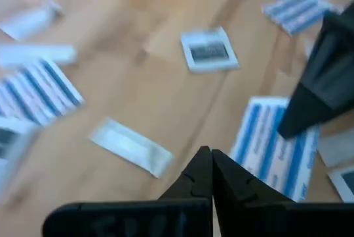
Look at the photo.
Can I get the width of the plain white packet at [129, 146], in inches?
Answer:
About 0.9 inches
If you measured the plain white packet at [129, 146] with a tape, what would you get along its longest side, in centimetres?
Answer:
About 6.3 centimetres
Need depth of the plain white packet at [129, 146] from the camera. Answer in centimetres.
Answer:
About 15.9 centimetres
